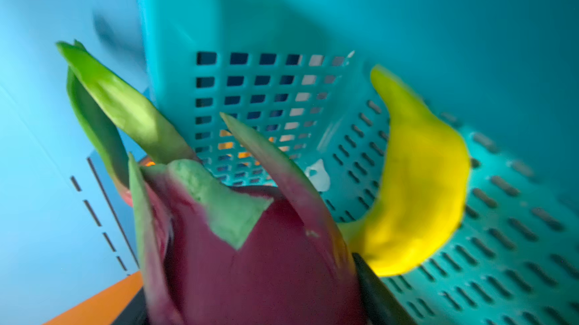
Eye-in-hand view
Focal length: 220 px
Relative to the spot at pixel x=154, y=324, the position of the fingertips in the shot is higher.
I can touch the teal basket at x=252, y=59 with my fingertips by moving 0.4 cm left, 7.3 cm up and 3.4 cm forward.
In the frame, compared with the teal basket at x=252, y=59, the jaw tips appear lower.
